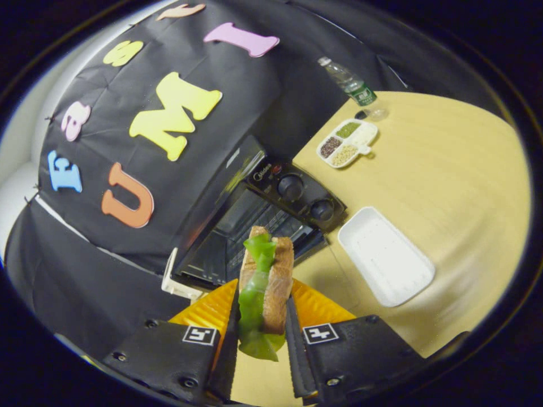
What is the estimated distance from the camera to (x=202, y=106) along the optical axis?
0.567 metres

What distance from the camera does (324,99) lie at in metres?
0.587

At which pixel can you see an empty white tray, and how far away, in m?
(387, 256), 0.204 m

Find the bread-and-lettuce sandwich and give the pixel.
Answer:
[266, 285]

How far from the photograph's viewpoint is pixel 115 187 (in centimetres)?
66.3

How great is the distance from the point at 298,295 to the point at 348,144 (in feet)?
1.316

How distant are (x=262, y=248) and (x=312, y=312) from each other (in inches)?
2.35

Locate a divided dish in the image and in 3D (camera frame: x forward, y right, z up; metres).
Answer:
[347,143], at (0.399, 0.187, 0.166)

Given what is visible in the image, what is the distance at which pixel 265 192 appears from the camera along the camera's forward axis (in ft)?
0.832

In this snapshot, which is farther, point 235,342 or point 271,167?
point 271,167

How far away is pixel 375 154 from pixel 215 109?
1.867 ft

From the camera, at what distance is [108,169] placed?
0.607m

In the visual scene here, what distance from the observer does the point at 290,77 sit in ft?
1.745

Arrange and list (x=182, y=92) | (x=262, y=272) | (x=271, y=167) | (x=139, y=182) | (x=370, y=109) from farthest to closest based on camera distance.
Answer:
(x=139, y=182) → (x=182, y=92) → (x=370, y=109) → (x=271, y=167) → (x=262, y=272)

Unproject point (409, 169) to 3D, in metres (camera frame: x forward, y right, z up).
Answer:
(0.242, 0.238, 0.066)

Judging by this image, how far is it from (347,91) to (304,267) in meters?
0.436

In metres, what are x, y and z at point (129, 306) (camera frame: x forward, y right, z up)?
(0.587, -0.728, -0.617)

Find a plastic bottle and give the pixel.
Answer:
(349, 85)

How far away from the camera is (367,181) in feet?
1.035

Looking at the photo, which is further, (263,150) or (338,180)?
(338,180)

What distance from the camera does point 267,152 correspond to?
236 mm
